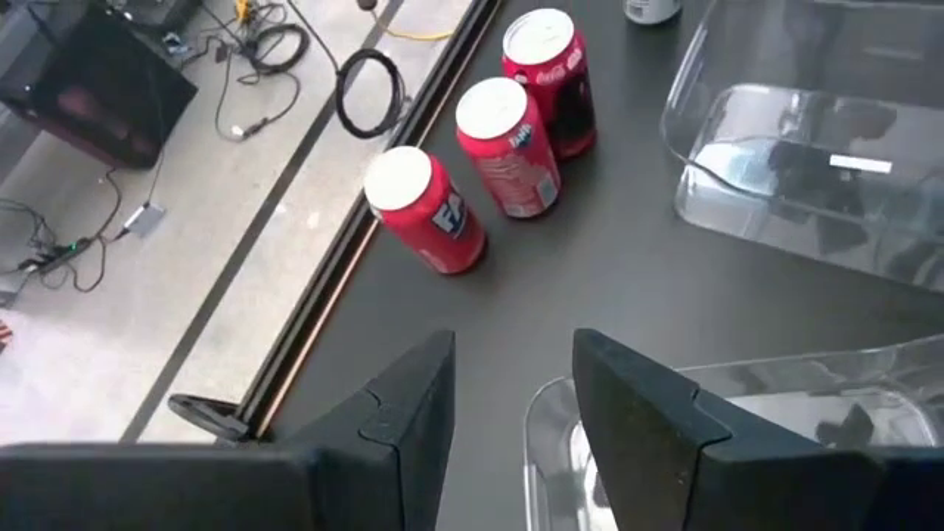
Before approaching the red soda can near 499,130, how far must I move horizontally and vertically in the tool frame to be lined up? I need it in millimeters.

right: 5, up: 33

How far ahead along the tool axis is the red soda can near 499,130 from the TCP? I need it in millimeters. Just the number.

260

